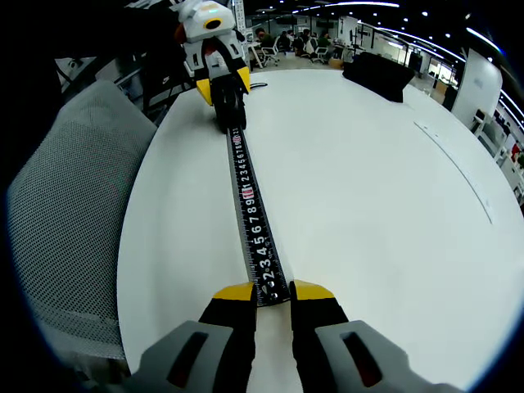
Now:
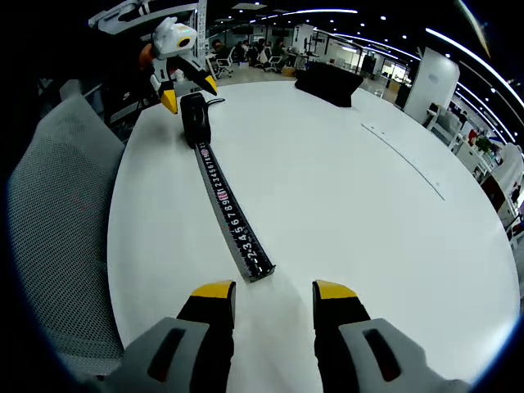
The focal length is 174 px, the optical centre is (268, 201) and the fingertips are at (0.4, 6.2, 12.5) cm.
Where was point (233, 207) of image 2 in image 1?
[258, 210]
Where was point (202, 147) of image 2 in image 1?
[235, 133]
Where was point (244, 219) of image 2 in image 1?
[267, 225]
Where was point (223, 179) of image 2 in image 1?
[251, 172]
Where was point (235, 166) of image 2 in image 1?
[268, 155]
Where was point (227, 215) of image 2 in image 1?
[248, 219]
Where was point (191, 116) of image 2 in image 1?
[222, 99]
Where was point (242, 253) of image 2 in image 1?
[254, 259]
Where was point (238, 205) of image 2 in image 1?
[264, 208]
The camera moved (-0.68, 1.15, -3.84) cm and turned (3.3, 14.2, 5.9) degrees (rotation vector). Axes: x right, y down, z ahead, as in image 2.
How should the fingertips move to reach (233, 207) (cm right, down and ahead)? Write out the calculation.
In image 1: (258, 210)
Lens distortion: small
Without the rotation = (258, 210) rotated by (-3.3, -14.2, -5.9) degrees = (215, 224)
Disparity in x = 215 - 233 = -18 px
Pixels from centre = 215 - 268 = -53 px
Depth = (focal length * move right - pixels from centre * move ahead) / disparity = (174 * (-0.68) - (-53) * (-3.84)) / (-18) = (-118.32 - 203.52) / (-18) = -321.84 / (-18) = 17.9 cm
Right of the camera = (x - centre x) * depth / focal length = (233 - 268) * 17.9 / 174 = -3.6 cm
Down from the camera = (y - centre y) * depth / focal length = (207 - 201) * 17.9 / 174 = 0.6 cm
From the fingertips = (right, down, depth) - fingertips = (-3.6, 0.6, 17.9) - (0.4, 6.2, 12.5) = (-4.0, -5.6, 5.4) cm
Would the fingertips close on that exact spot? no
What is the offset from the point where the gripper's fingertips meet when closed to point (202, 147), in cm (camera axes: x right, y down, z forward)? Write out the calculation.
In image 1: (235, 133)
Lens distortion: too large to triangulate
Depth: about 25.6 cm
Right of the camera: about -10.6 cm
Down from the camera: about -8.6 cm
From the fingertips = (right, down, depth) - fingertips = (-10.6, -8.6, 25.6) - (0.4, 6.2, 12.5) = (-11.0, -14.8, 13.1) cm
Would the fingertips close on that exact spot? no
